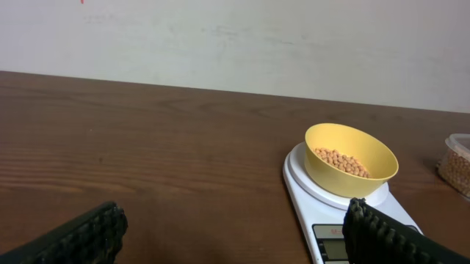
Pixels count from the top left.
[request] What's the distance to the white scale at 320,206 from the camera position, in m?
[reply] 0.297 m.
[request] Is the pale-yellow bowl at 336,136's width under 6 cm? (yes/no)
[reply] No.
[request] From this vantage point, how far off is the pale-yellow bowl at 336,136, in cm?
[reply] 36.5 cm.
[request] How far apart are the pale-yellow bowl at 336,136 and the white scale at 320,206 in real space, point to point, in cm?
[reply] 12.0 cm.
